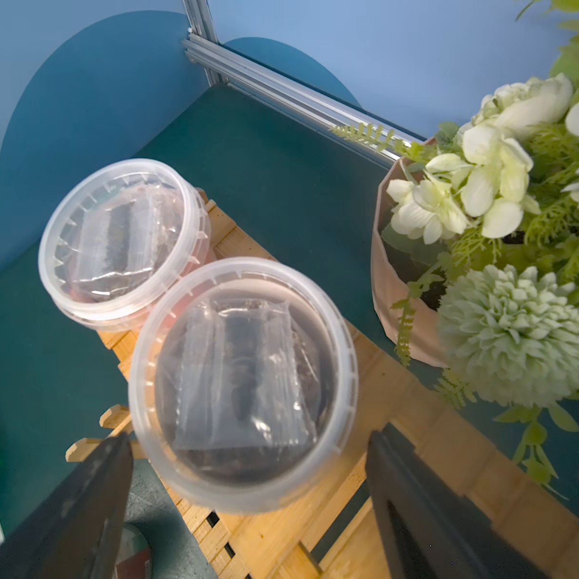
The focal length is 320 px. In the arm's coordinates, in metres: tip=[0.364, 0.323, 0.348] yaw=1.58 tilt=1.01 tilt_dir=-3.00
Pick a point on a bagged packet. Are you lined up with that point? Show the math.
Bagged packet: pixel (241, 375)
Where the gripper would land, going straight down: (245, 456)
Error right in the picture ≈ 0.000 m
Error up in the picture ≈ 0.020 m
Picture right, in the arm's axes = (cos(yaw), sin(yaw)) = (cos(1.58), sin(1.58)) = (-0.009, 1.000)
Picture up, in the arm's axes = (-sin(yaw), cos(yaw)) = (-1.000, -0.009)
Move = error right × picture right + error up × picture up = 0.000 × (-0.009, 1.000) + 0.020 × (-1.000, -0.009) = (-0.020, 0.000) m
Goal = tip + move = (0.364, 0.323) + (-0.020, 0.000) = (0.344, 0.323) m
Length of the move = √((-0.020)² + 0.000²) = 0.02000 m
Lined up (within 0.02 m)? 0.02000 ≥ 0.02, so no
